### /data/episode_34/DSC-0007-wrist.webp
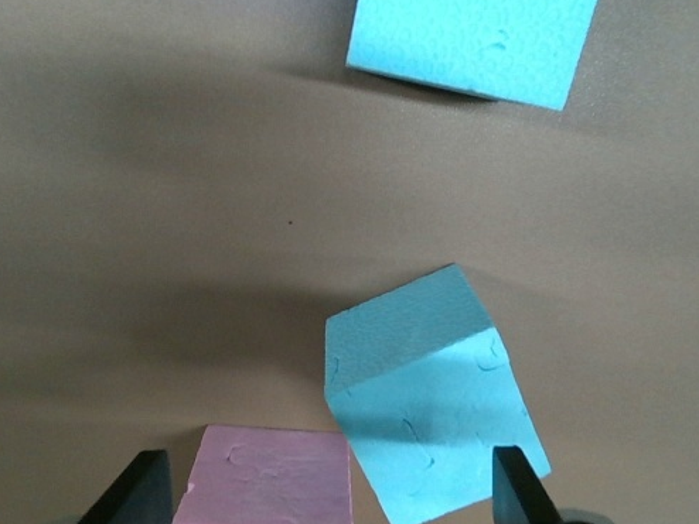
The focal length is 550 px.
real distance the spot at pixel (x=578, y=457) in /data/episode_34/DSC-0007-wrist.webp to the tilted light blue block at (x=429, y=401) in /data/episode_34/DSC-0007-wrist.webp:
0.12 m
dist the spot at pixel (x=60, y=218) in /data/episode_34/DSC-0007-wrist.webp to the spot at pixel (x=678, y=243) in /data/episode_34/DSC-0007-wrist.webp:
0.24 m
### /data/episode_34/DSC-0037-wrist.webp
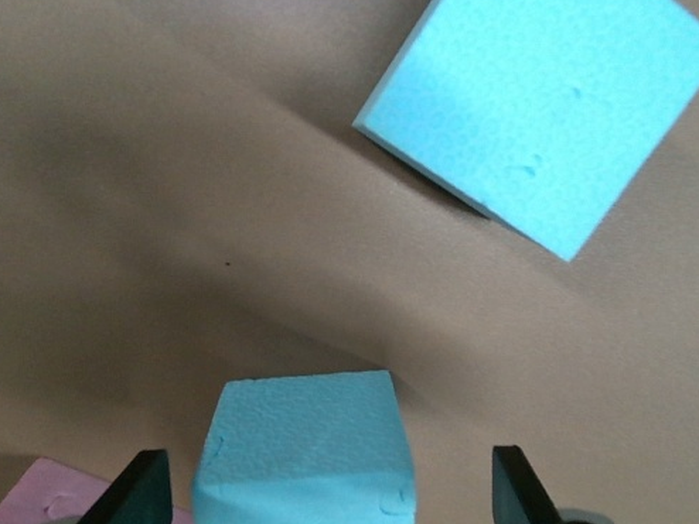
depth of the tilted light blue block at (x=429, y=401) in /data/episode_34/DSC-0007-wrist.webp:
0.17 m
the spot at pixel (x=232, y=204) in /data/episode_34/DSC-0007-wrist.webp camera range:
0.21 m
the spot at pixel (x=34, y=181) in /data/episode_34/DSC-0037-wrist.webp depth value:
0.18 m
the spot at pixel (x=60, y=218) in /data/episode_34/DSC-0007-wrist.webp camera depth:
0.21 m
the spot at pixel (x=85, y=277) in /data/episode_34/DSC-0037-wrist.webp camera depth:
0.18 m
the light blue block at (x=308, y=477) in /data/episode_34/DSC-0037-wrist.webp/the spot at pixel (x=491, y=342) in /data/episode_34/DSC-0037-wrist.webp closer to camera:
The light blue block at (x=308, y=477) in /data/episode_34/DSC-0037-wrist.webp
